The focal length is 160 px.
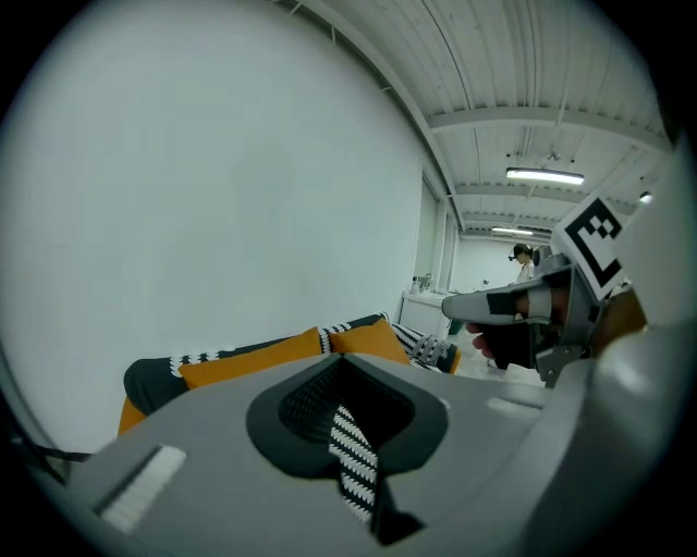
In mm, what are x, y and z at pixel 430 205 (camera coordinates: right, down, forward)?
(1368, -1192, 2372)

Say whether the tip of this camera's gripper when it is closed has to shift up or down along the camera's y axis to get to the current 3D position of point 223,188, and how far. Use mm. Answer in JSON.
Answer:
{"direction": "up", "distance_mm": 346}

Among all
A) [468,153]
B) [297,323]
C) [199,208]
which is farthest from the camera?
[468,153]

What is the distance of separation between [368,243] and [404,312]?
3.040 feet

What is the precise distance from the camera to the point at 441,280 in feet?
11.542

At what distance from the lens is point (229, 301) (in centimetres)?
49.9

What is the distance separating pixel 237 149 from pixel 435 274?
3.177m

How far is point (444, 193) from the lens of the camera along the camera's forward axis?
7.985 feet

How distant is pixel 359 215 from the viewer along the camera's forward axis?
93.5 centimetres

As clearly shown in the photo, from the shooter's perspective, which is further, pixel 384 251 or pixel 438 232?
pixel 438 232

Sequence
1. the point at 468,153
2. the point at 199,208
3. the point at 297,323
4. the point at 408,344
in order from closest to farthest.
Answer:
the point at 199,208
the point at 297,323
the point at 408,344
the point at 468,153

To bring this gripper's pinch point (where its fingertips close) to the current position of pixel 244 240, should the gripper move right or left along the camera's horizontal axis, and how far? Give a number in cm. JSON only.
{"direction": "left", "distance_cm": 36.4}

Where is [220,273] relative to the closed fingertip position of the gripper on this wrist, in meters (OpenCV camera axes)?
(-0.427, -0.068, 0.358)

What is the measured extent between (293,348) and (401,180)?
1.479m

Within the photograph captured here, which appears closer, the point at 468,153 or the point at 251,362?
the point at 251,362

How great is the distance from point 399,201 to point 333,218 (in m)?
0.776

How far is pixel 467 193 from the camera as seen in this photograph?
2371 mm

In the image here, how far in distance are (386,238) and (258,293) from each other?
94.8cm

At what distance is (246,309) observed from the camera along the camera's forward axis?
54.8cm

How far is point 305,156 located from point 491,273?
5.310m

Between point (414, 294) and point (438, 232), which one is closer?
point (414, 294)

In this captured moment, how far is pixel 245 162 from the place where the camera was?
45.2cm

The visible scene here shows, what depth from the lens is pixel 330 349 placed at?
81.3 centimetres

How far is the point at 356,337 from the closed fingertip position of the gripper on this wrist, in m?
0.769

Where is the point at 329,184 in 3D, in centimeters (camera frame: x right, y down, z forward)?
(-8.3, -46.0, 73.7)

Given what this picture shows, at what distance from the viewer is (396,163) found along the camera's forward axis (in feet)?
3.857

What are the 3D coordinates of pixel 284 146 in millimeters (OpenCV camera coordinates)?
(-250, -535, 536)
